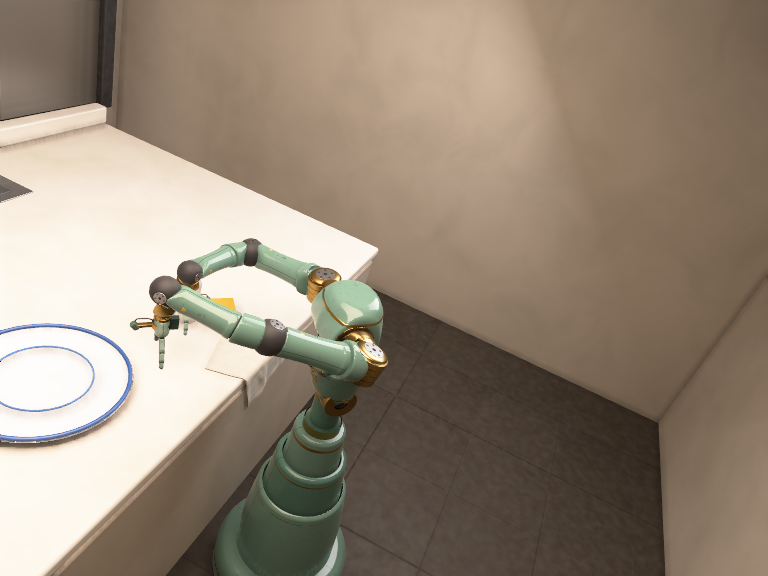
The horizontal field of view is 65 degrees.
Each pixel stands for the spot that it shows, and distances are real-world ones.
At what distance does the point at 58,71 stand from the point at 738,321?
12.147 feet

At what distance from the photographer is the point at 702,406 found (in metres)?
3.245

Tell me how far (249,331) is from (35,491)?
1.932 feet

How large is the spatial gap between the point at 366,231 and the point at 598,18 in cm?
180.8

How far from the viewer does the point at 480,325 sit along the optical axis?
3949 mm

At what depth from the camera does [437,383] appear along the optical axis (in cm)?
347.4

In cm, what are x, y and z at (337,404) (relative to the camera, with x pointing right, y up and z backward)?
(-13.5, -33.8, -174.9)

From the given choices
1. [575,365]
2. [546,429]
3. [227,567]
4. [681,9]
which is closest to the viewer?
[227,567]

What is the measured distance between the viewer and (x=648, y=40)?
296.1cm

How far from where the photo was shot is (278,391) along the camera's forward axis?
219.4 cm

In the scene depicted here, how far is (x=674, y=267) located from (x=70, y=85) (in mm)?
3293

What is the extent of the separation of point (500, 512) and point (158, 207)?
204.4 cm

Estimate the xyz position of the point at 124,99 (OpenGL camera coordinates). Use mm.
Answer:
(-1819, 1321, -4227)

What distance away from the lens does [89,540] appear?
131.8 centimetres

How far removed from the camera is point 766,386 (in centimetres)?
267.5

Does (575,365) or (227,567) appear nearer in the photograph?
(227,567)

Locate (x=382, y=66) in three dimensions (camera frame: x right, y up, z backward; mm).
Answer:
(-9, 1279, -3483)

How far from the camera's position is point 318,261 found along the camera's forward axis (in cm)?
249.2

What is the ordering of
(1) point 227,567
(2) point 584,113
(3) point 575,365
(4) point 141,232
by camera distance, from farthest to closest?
1. (3) point 575,365
2. (2) point 584,113
3. (4) point 141,232
4. (1) point 227,567

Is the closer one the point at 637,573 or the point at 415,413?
the point at 637,573

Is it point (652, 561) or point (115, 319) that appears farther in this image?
point (652, 561)

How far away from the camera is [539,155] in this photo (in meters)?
3.372

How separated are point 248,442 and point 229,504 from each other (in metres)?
0.487
